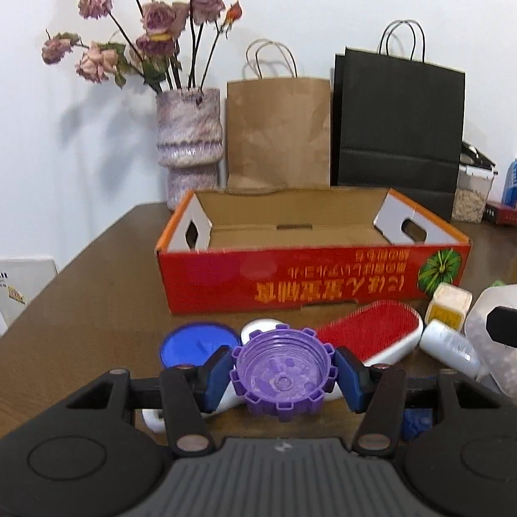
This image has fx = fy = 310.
Would the black paper bag at (x=401, y=120) get closer to the centre if the camera's view shifted right?
yes
Which direction, right or left as seen by the camera, moves the cream cube at (x=450, y=305) horizontally farther from the purple toothed lid at (x=282, y=373)?
right
To line the white bottle at (x=448, y=346) up horizontally with the purple toothed lid at (x=282, y=373) in the image, which way should it not slide, right or left?
right
